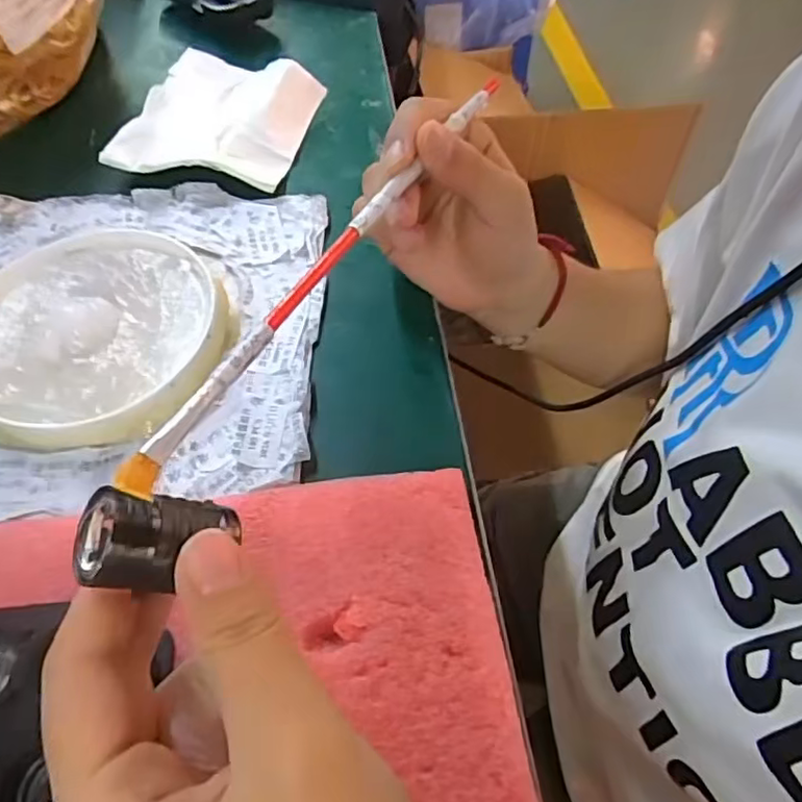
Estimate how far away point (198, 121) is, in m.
0.380
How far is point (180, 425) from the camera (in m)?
0.216
